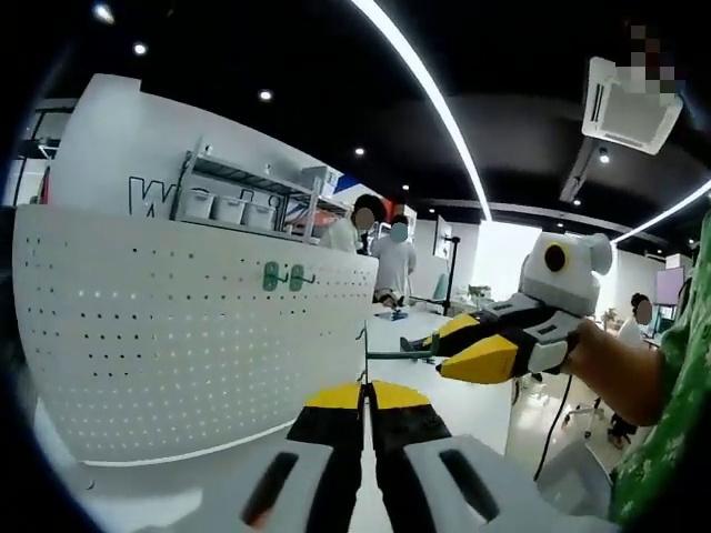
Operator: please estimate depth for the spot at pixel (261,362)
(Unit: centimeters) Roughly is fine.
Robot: That's 34 centimeters.
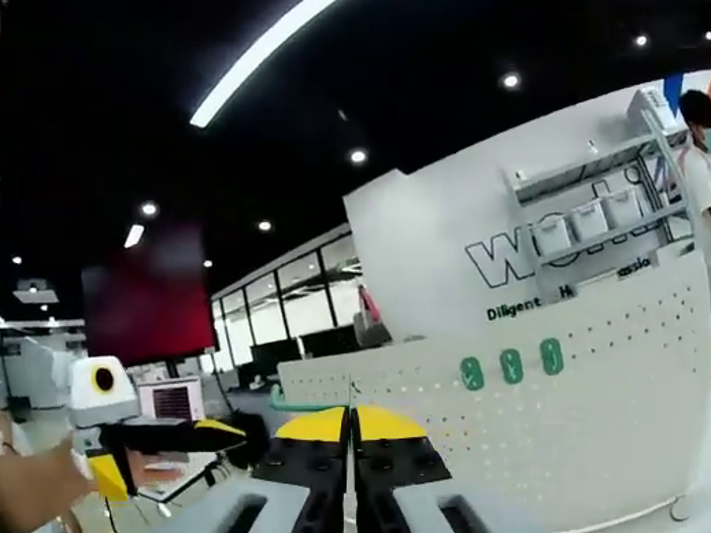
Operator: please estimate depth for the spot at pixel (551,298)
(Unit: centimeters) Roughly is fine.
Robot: That's 215 centimeters.
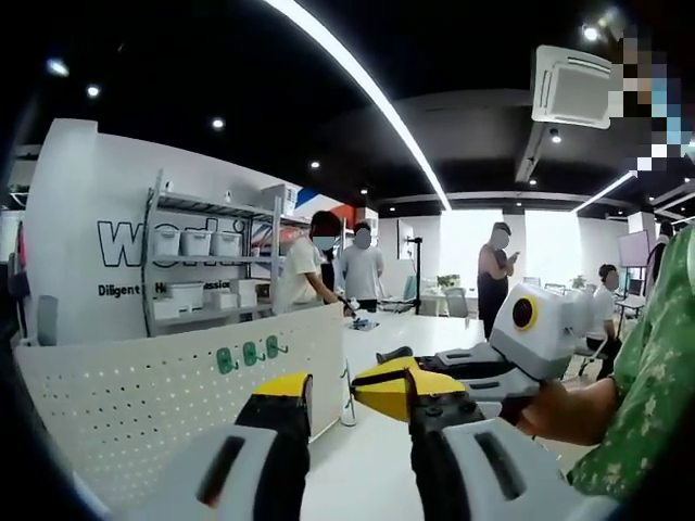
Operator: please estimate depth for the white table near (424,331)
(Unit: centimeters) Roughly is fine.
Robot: That's 152 centimeters.
